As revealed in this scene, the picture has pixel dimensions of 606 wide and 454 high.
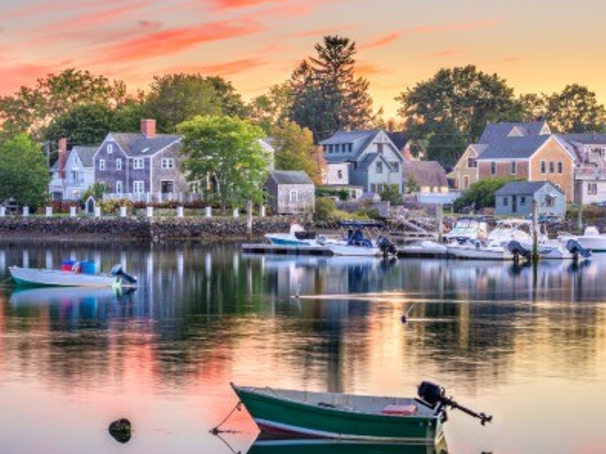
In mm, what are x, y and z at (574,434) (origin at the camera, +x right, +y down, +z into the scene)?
(6997, 5364, 32775)

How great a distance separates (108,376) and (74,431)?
780cm

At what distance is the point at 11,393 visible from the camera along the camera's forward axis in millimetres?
37222

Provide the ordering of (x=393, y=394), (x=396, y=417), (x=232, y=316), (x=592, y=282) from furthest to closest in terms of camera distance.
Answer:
1. (x=592, y=282)
2. (x=232, y=316)
3. (x=393, y=394)
4. (x=396, y=417)

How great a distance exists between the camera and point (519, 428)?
33.1m

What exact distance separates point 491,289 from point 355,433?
4540cm

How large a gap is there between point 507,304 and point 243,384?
28.9 metres

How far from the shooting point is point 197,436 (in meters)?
31.6

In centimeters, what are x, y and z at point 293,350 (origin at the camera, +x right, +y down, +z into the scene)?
(-34, 452, 4609)

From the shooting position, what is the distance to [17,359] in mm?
43797

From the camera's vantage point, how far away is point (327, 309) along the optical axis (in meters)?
61.2

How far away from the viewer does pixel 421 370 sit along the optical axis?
41.8 metres

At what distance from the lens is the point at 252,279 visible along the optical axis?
78.8 meters

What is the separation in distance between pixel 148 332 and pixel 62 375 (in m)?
11.3

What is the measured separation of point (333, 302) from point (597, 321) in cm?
1363

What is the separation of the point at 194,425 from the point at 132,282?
38371mm

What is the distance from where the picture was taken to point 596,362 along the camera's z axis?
44378 mm

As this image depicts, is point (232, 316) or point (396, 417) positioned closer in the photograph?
point (396, 417)

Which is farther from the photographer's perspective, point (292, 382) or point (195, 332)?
point (195, 332)

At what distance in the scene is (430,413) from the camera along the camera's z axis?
30005 millimetres

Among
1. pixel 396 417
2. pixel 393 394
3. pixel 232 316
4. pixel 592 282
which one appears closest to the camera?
pixel 396 417

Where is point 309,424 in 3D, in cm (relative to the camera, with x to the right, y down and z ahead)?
(14, 466, 2972)

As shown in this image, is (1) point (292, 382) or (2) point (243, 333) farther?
(2) point (243, 333)
